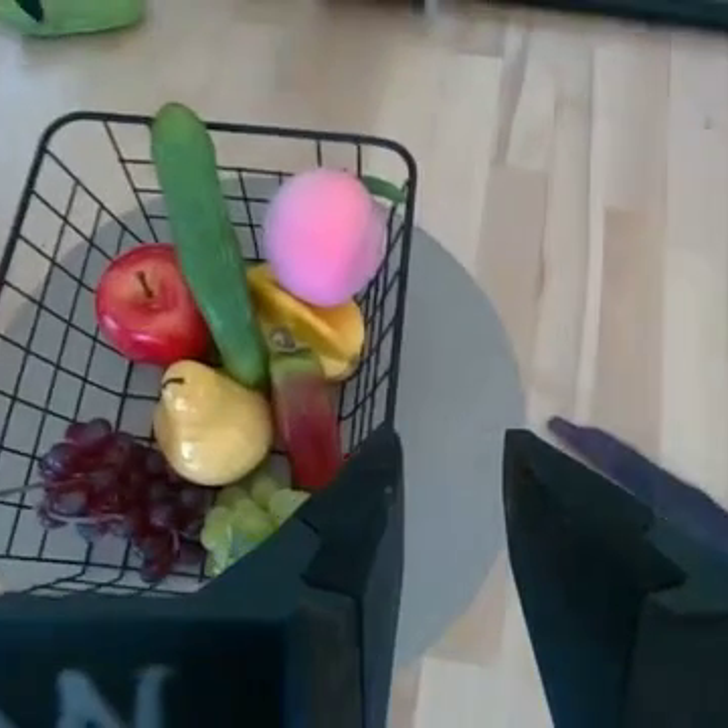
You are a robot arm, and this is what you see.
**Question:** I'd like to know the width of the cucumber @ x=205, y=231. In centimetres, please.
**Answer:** I'd estimate 3.5 centimetres.

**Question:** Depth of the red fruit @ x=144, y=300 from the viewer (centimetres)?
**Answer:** Roughly 40.7 centimetres from the viewpoint.

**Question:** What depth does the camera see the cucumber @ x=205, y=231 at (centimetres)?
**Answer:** Roughly 37.4 centimetres.

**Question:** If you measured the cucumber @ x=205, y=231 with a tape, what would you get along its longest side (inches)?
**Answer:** My estimate is 6.5 inches.

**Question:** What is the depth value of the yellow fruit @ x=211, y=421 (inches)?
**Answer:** It's 15.1 inches away.

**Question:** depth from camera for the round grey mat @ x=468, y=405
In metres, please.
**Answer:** It's roughly 0.458 metres from the lens.

